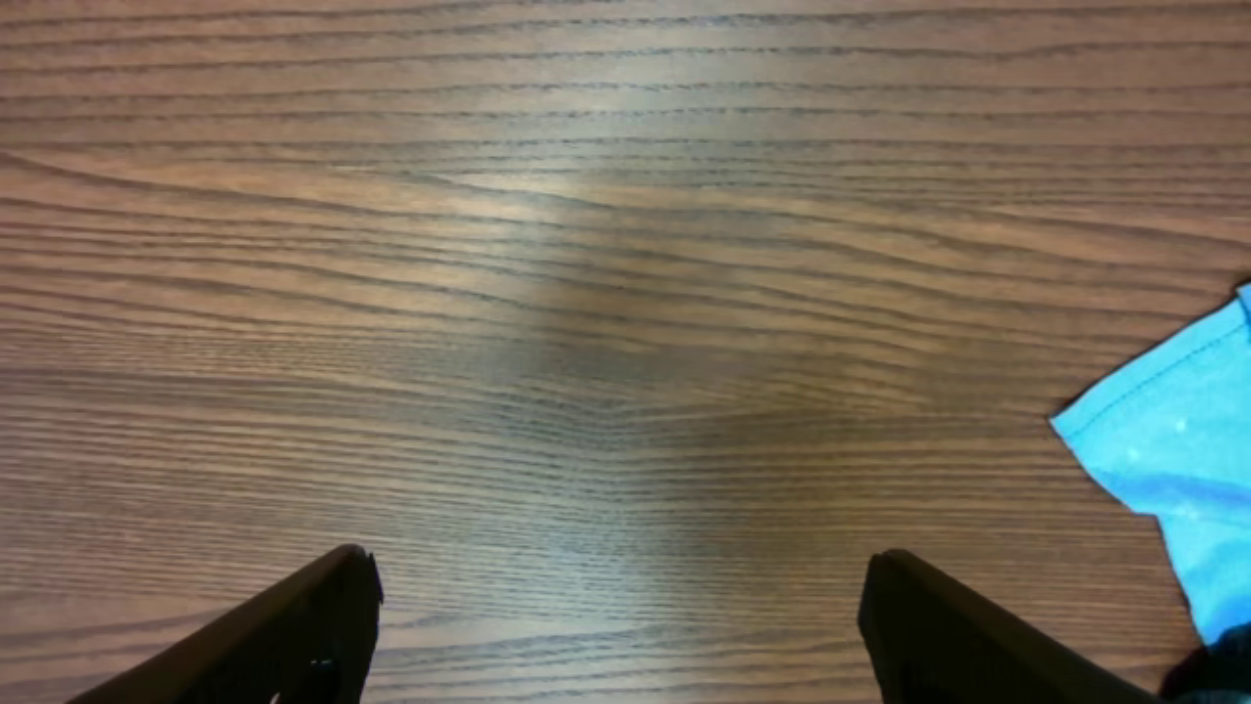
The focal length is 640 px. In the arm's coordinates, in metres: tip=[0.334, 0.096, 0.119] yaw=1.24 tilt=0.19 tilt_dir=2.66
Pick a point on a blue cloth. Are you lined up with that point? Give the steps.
Blue cloth: at (1154, 429)
Where the gripper would land: (611, 361)
Gap right in the image ≈ 0.192 m
Gap up in the image ≈ -0.022 m
Image right, in the arm's axes = (cos(yaw), sin(yaw)) = (cos(1.24), sin(1.24)) = (0.325, 0.946)
Image up, in the arm's axes = (-sin(yaw), cos(yaw)) = (-0.946, 0.325)
Move = gap right × image right + gap up × image up = 0.192 × (0.325, 0.946) + (-0.022) × (-0.946, 0.325) = (0.083, 0.174) m
Target = tip + move = (0.334, 0.096) + (0.083, 0.174) = (0.417, 0.270) m
Length of the move = √(0.083² + 0.174²) = 0.193 m
Lined up (within 0.02 m)? 0.193 ≥ 0.02, so no
